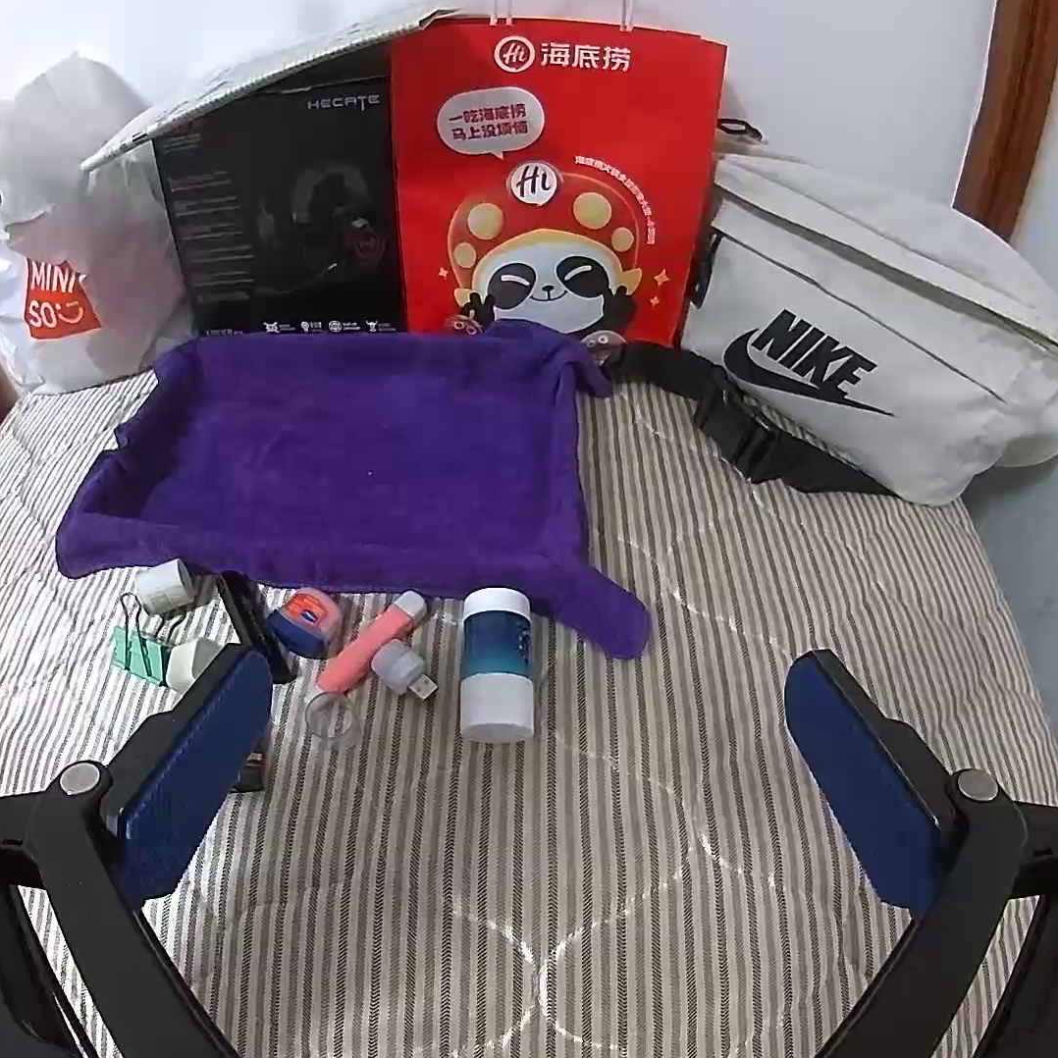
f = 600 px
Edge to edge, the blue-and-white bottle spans 3.7 centimeters.
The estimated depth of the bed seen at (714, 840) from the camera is 24.6 centimeters.
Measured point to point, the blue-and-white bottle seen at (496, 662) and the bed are 14.2 centimeters apart.
